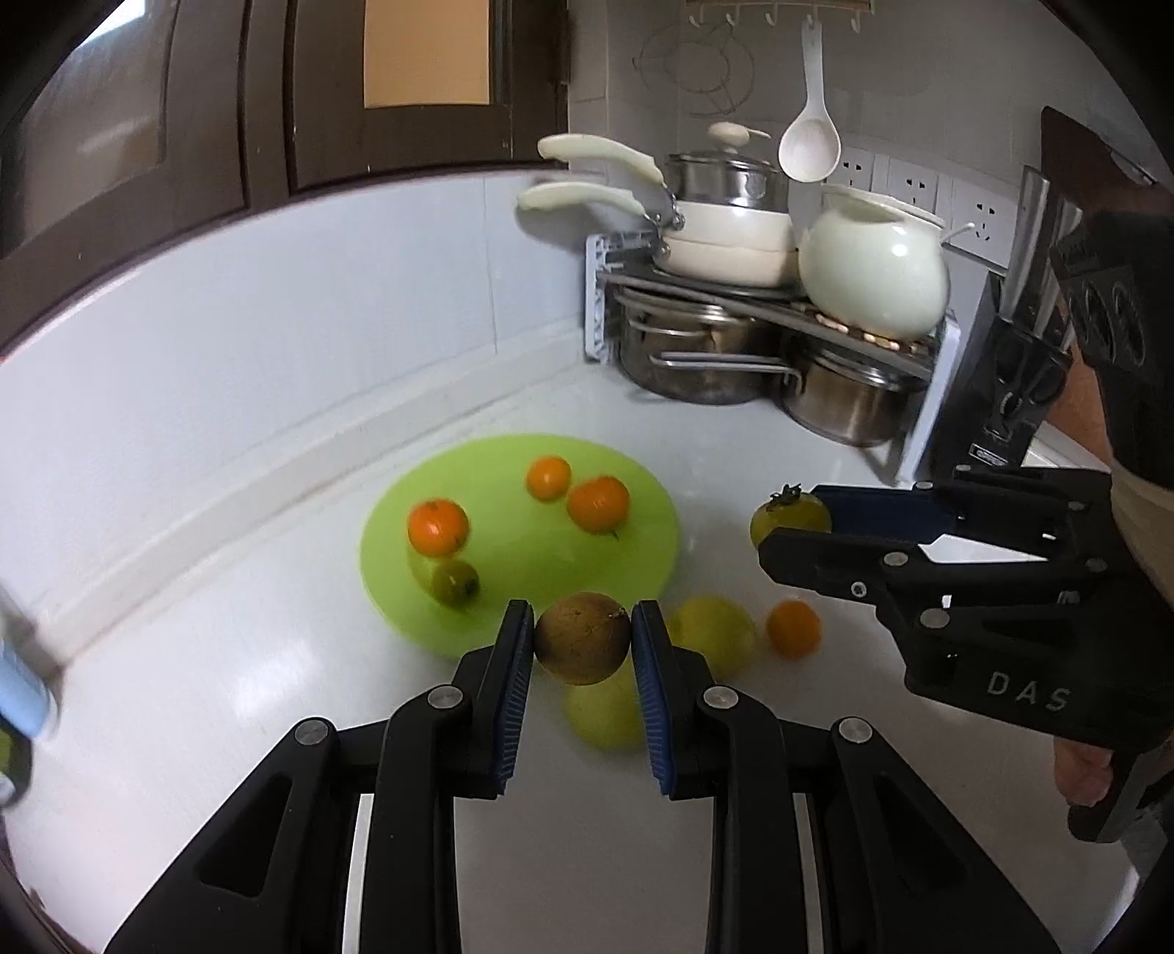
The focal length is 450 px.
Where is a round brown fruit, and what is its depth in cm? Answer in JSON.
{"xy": [582, 641], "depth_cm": 11.0}
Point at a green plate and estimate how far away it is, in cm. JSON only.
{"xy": [514, 544], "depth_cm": 31.1}
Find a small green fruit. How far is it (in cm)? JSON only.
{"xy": [453, 582], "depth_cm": 25.5}
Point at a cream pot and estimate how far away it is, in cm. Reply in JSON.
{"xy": [874, 276], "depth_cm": 28.4}
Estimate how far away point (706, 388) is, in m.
0.462
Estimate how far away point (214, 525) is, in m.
0.291
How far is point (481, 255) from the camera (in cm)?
40.1
